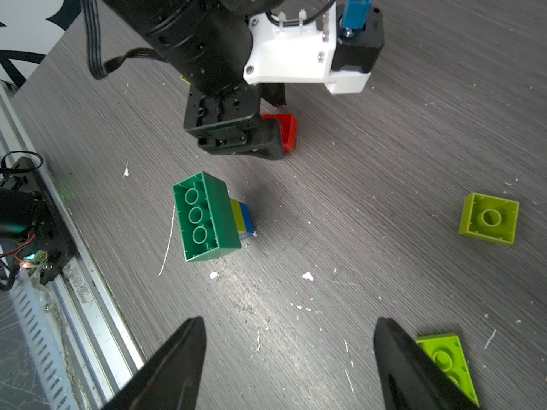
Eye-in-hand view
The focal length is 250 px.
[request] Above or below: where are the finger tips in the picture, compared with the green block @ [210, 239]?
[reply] Below
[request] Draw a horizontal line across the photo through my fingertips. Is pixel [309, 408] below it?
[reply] Yes
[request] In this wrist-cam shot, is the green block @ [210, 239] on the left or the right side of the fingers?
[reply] Left
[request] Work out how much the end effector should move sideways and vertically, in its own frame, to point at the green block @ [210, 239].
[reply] Left 7.1 centimeters / down 4.1 centimeters
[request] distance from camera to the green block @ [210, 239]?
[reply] 20.7 centimeters
